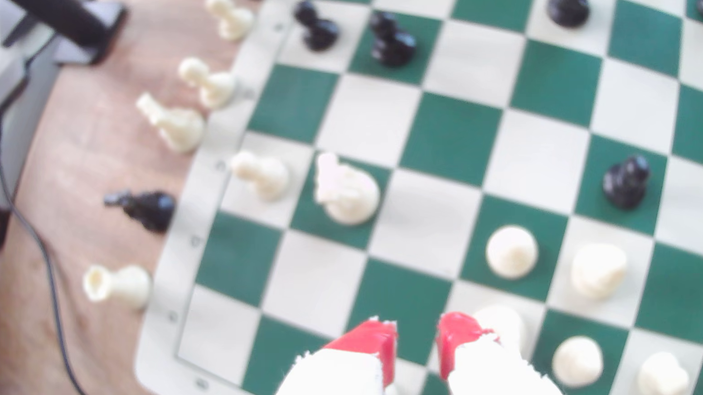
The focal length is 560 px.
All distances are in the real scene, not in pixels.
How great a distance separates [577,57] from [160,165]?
19.8 centimetres

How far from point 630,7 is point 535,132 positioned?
8.1cm

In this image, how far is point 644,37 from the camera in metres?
0.209

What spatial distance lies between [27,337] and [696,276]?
344mm

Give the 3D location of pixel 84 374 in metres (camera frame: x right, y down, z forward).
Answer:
(-0.143, 0.091, 0.248)

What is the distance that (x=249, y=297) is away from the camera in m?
0.231

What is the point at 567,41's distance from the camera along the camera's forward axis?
0.714ft

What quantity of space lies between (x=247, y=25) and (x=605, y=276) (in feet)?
0.644

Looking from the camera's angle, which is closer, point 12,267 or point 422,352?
point 422,352

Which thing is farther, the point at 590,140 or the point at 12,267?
the point at 12,267

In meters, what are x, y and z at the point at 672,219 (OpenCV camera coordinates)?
(0.128, 0.008, 0.192)

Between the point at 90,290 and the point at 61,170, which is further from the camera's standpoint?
the point at 61,170

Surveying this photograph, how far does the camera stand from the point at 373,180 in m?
0.224

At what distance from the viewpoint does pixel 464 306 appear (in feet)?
0.683

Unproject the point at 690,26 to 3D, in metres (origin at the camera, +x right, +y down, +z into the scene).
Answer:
(0.154, -0.082, 0.204)

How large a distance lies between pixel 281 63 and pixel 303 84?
0.055 feet

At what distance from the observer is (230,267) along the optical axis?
0.236 metres

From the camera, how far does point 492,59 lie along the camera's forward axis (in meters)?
0.225

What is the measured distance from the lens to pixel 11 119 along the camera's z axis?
0.995 feet

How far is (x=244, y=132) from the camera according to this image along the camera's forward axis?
0.809 feet

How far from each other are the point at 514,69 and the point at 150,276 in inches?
7.40
